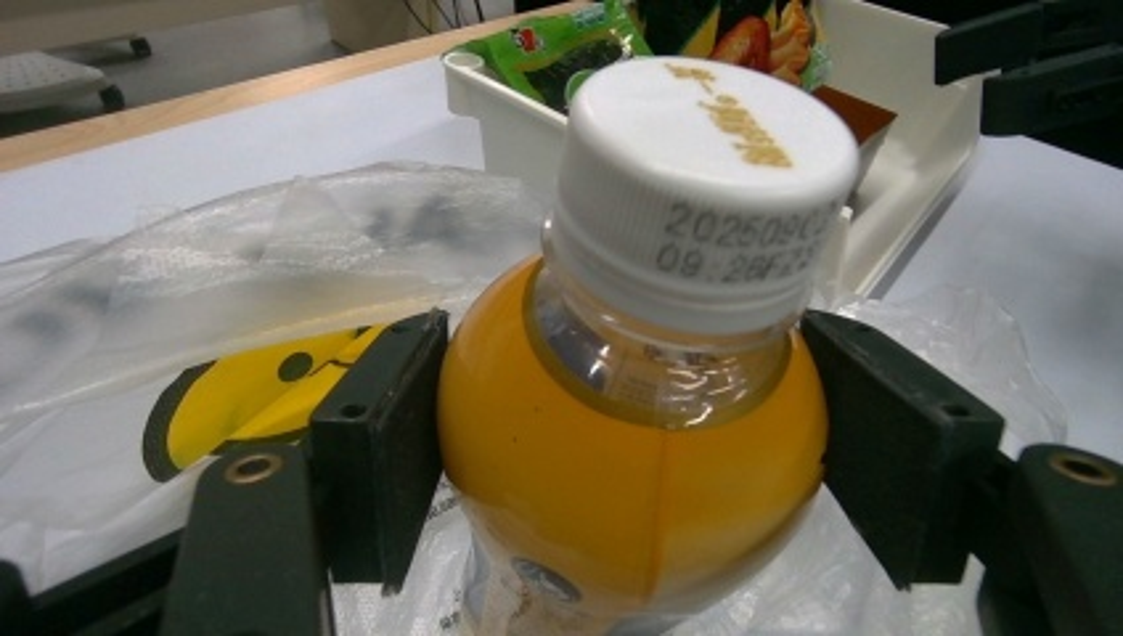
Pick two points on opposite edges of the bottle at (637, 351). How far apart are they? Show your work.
Real span ≈ 5.1 cm
Opposite edges: (456, 331), (814, 372)
Span in the image = √((814 - 456)² + (372 - 331)²) = 360 px
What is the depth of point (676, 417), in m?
0.066
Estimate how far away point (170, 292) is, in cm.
14.2
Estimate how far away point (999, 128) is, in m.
0.214
